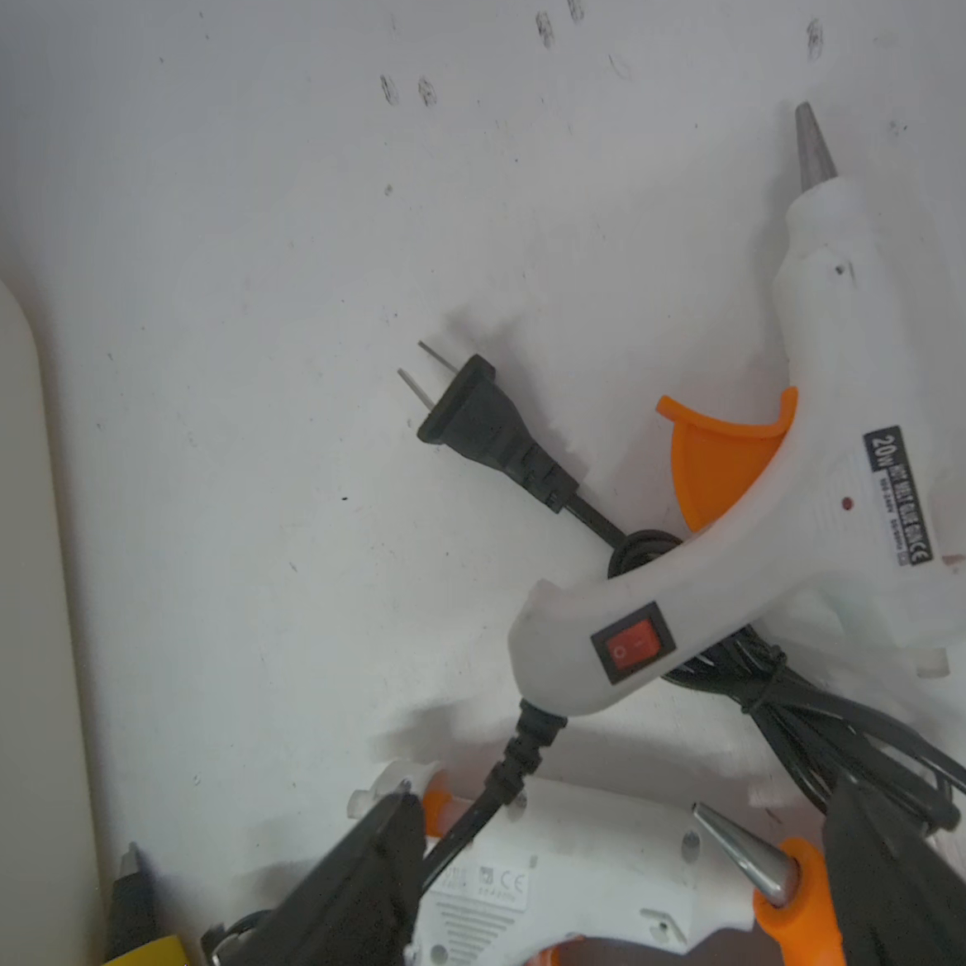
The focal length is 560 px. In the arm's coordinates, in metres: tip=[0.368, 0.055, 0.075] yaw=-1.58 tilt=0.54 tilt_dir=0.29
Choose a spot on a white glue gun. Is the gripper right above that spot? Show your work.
White glue gun: pixel (836, 386)
Going straight down, the gripper lands at: (618, 691)
Offset right in the picture ~ 0.052 m
Offset up in the picture ~ 0.073 m
Picture right, in the arm's axes = (cos(yaw), sin(yaw)) = (cos(-1.58), sin(-1.58)) = (-0.009, -1.000)
Picture up, in the arm's axes = (-sin(yaw), cos(yaw)) = (1.000, -0.009)
Move = offset right * picture right + offset up * picture up = 0.052 * (-0.009, -1.000) + 0.073 * (1.000, -0.009) = (0.073, -0.053) m
New position = tip + move = (0.368, 0.055) + (0.073, -0.053) = (0.441, 0.002) m
Distance to move = sqrt(0.073**2 + (-0.053)**2) = 0.090 m
Lined up (within 0.02 m)? 0.090 >= 0.02, so no
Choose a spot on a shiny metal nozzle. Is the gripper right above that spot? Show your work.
Shiny metal nozzle: pixel (813, 145)
Going straight down, the gripper lands at: (618, 691)
Offset right in the picture ~ 0.051 m
Offset up in the picture ~ 0.134 m
Picture right, in the arm's axes = (cos(yaw), sin(yaw)) = (cos(-1.58), sin(-1.58)) = (-0.009, -1.000)
Picture up, in the arm's axes = (-sin(yaw), cos(yaw)) = (1.000, -0.009)
Move = offset right * picture right + offset up * picture up = 0.051 * (-0.009, -1.000) + 0.134 * (1.000, -0.009) = (0.134, -0.052) m
New position = tip + move = (0.368, 0.055) + (0.134, -0.052) = (0.502, 0.003) m
Distance to move = sqrt(0.134**2 + (-0.052)**2) = 0.144 m
Lined up (within 0.02 m)? 0.144 >= 0.02, so no
